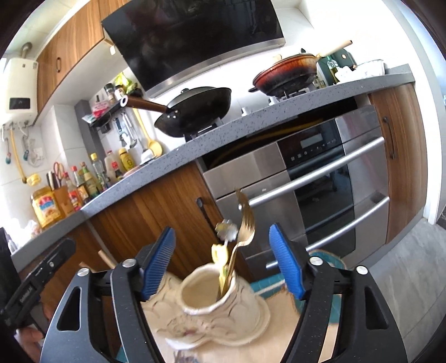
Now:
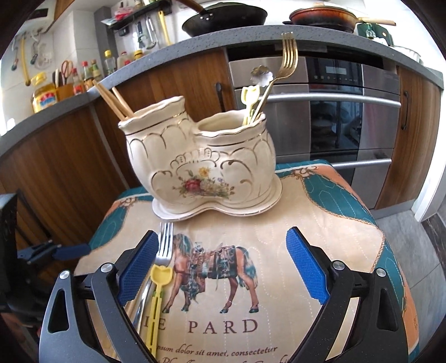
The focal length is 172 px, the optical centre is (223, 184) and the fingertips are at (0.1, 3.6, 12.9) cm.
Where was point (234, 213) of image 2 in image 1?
[230, 344]
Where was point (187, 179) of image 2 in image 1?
[184, 331]
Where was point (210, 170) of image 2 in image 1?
[199, 328]
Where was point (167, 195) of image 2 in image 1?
[172, 338]
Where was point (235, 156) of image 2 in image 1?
[215, 322]
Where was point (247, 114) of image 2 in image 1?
[221, 273]
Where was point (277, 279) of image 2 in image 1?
out of view
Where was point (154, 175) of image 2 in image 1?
[158, 331]
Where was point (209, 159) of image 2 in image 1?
[195, 323]
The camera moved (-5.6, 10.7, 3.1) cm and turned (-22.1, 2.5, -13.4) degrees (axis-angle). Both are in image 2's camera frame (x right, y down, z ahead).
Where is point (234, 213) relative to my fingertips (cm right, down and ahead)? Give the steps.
In image 1: (230, 344)
Lens distortion: too large to triangulate
Depth by eye ≈ 19.9 cm
Right of the camera = (x - centre x) · depth / focal length = (234 - 223) · 19.9 / 172 = 1.3 cm
Down from the camera = (y - centre y) · depth / focal length = (213 - 184) · 19.9 / 172 = 3.4 cm
From the fingertips = (right, down, depth) - fingertips = (1.3, 3.4, 19.9) - (0.1, 3.6, 12.9) = (1.2, -0.2, 7.0) cm
Would closing now pinch that exact spot? no
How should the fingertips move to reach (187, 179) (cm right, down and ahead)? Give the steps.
In image 1: (184, 331)
Lens distortion: too large to triangulate
Depth by eye ≈ 18.2 cm
Right of the camera = (x - centre x) · depth / focal length = (187 - 223) · 18.2 / 172 = -3.8 cm
Down from the camera = (y - centre y) · depth / focal length = (179 - 184) · 18.2 / 172 = -0.5 cm
From the fingertips = (right, down, depth) - fingertips = (-3.8, -0.5, 18.2) - (0.1, 3.6, 12.9) = (-3.9, -4.1, 5.3) cm
Would closing now pinch that exact spot? no
